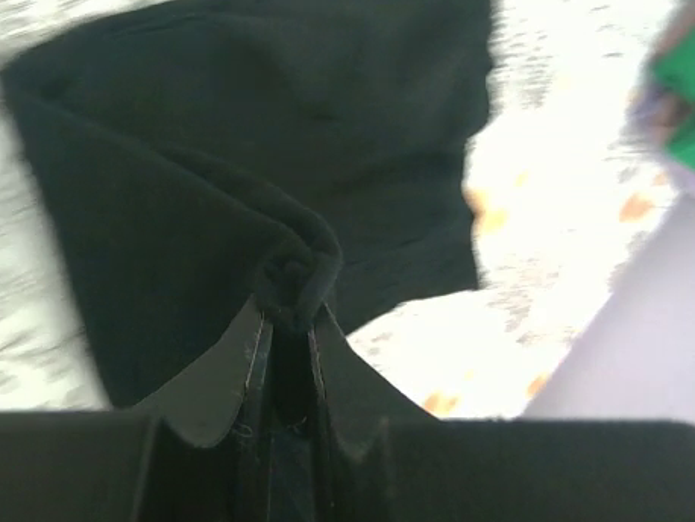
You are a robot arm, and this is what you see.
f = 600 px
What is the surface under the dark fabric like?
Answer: Whitish, with orange patches
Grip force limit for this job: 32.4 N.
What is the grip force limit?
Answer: The grip force limit is 32.4 N.
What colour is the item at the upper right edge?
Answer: Bright green
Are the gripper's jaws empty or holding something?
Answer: Holding fabric
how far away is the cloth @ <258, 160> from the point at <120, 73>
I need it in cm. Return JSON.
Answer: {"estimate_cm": 8.8}
